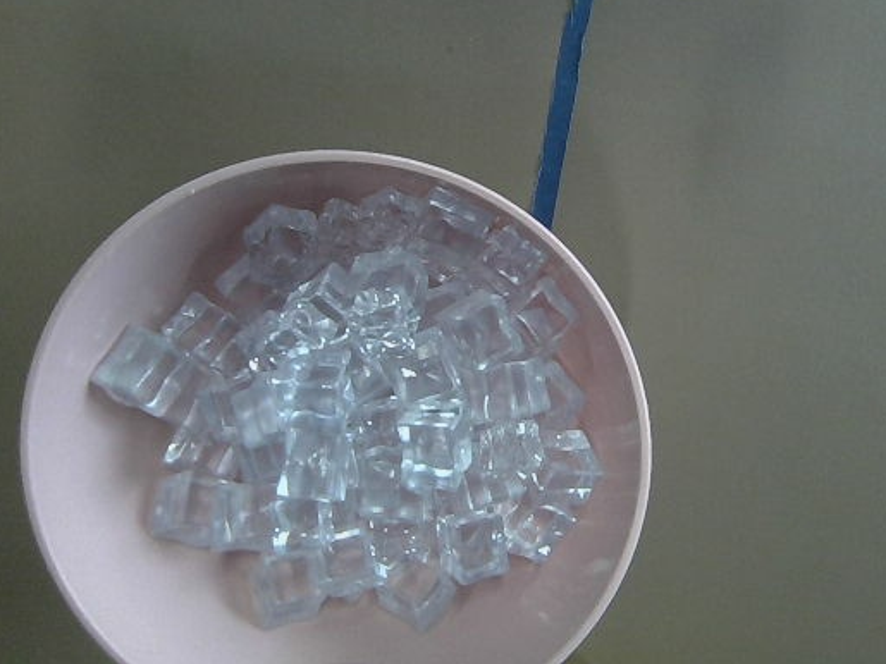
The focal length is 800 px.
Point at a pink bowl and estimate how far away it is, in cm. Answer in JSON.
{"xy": [162, 604], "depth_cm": 28.7}
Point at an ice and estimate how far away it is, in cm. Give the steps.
Pixel: (475, 544)
Endpoints: (440, 552), (507, 545)
Size in pixels = √((507 - 440)² + (552 - 545)²) = 67 px
Actual size ≈ 2.6 cm
Distance from the camera = focal length × actual size / size in pixels = 800 × 2.6 / 67 = 31.0 cm
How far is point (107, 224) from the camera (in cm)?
33.6
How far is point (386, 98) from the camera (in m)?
0.34
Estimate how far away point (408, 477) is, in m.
0.30
